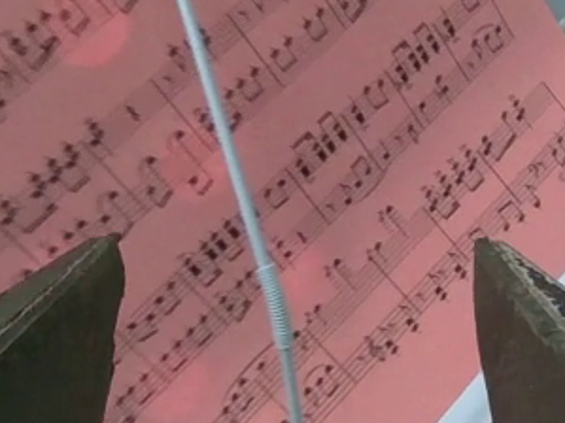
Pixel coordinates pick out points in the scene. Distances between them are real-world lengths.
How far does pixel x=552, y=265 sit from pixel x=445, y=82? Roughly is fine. 0.07 metres
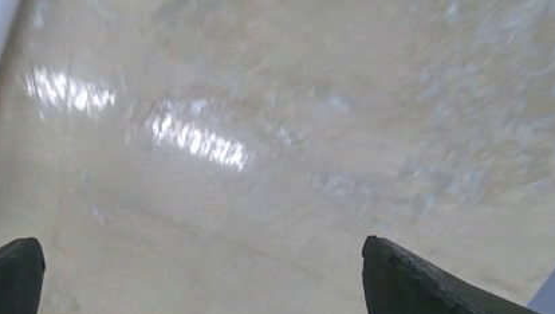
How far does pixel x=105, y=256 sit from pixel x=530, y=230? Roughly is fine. 0.20 metres
